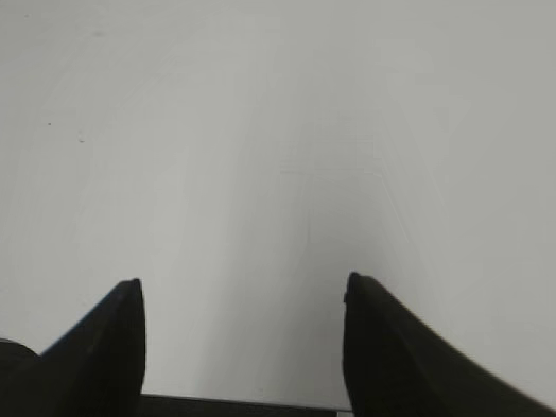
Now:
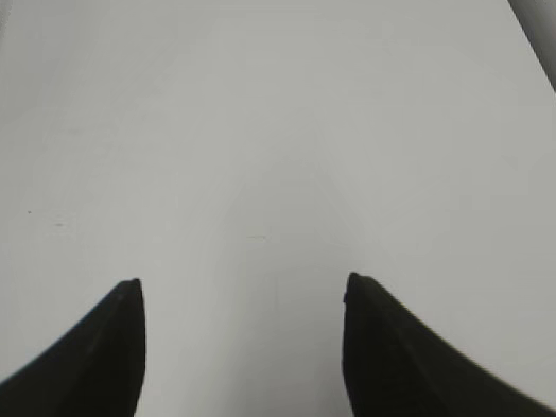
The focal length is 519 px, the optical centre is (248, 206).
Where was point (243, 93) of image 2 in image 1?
[287, 2]
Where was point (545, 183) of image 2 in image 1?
out of view
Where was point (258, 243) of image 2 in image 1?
[290, 180]
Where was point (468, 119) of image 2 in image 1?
[542, 52]
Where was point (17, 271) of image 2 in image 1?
[35, 188]
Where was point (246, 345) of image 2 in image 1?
[269, 288]
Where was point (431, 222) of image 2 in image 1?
[483, 171]
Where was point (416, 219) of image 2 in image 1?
[467, 166]
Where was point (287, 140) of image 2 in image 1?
[331, 63]
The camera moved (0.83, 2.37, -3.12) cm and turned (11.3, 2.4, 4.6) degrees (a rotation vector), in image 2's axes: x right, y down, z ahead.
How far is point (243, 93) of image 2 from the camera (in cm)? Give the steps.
In image 1: (287, 2)
Lens distortion: small
Without the rotation = (287, 2) rotated by (-11.3, -2.4, -4.6) degrees = (252, 112)
Shift in y = 112 - 93 = 19 px
Pixels from centre = 112 - 206 = -94 px
Depth = (focal length * move down - pixels from centre * move ahead) / shift = (519 * 2.37 - (-94) * (-3.12)) / 19 = (1230.03 - 293.28) / 19 = 936.75 / 19 = 49.3 cm
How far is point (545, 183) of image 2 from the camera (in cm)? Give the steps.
In image 1: out of view, so can't triangulate
Depth by eye: about 42.5 cm
